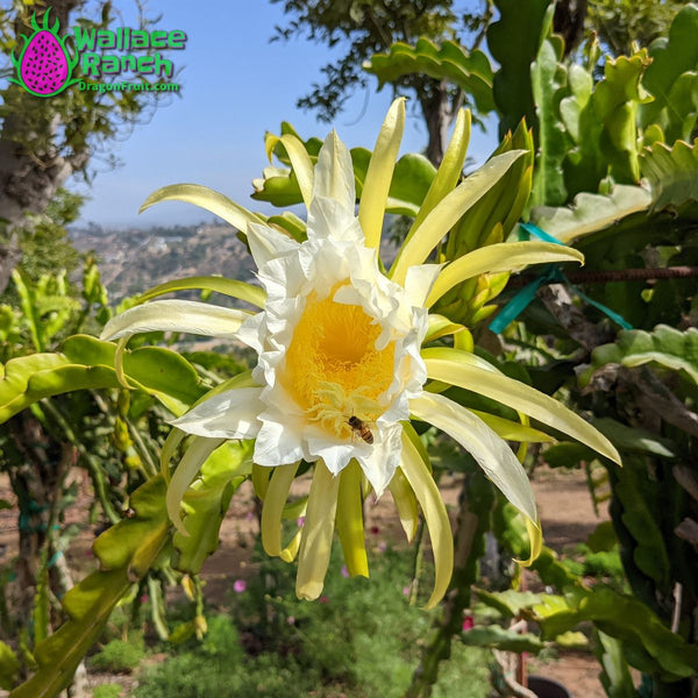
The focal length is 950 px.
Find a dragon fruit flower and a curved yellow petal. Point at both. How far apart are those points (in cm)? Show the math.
Dragon fruit flower: at (350, 364), depth ≈ 46.0 cm
Curved yellow petal: at (512, 396), depth ≈ 44.6 cm
Difference in the image plane ≈ 7.8 cm
Depth difference = 46.0 - 44.6 = 1.4 cm
Distance = √(difference in the image plane² + depth difference²) = √(7.8² + 1.4²) = 7.9 cm
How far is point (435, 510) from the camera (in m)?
0.445
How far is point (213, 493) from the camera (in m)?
0.510
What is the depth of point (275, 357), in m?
0.436
